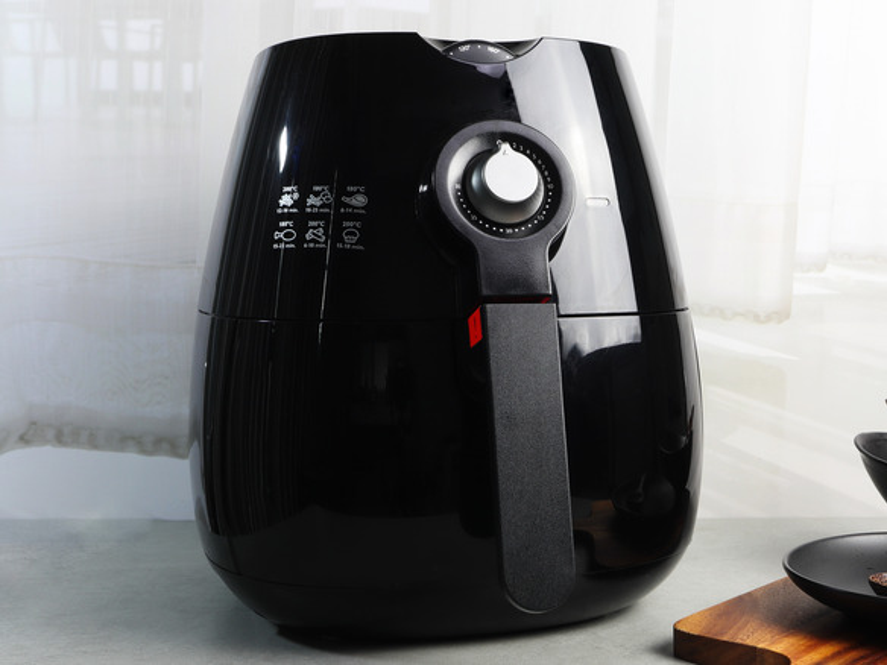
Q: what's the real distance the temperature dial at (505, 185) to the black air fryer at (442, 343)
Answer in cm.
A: 9.0 cm
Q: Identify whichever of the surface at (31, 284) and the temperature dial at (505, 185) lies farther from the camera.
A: the surface at (31, 284)
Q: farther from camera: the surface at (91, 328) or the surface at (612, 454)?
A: the surface at (91, 328)
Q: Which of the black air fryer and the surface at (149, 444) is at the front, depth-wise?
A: the black air fryer
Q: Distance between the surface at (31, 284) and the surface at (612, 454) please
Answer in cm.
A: 51.1 cm
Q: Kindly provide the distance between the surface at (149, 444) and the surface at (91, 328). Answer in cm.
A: 9.3 cm
